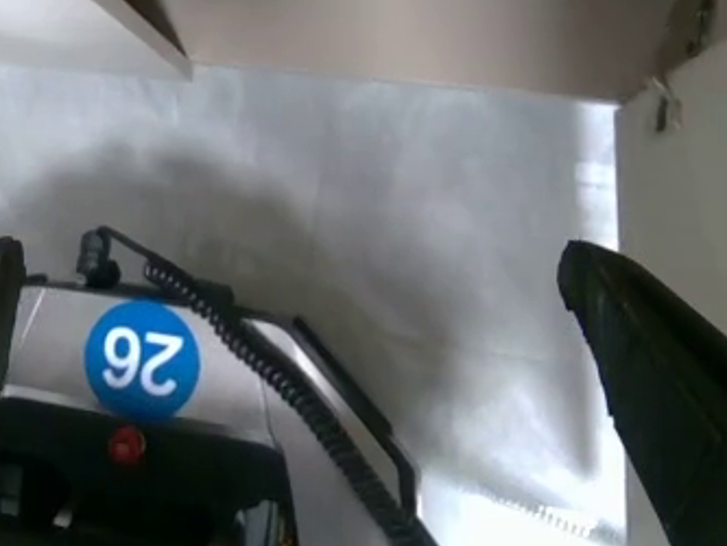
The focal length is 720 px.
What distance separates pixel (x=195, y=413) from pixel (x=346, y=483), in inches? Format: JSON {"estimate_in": 5.2}
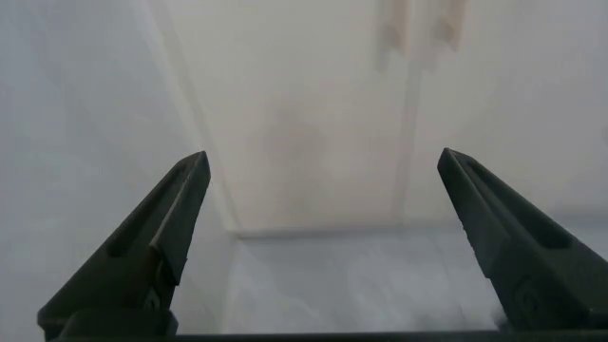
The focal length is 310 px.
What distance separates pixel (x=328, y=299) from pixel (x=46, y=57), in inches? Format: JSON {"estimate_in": 27.4}
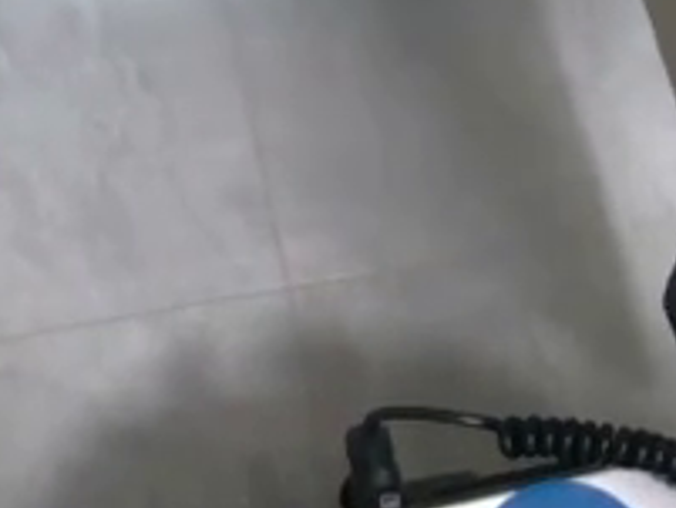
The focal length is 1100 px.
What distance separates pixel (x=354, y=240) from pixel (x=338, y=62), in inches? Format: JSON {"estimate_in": 5.1}
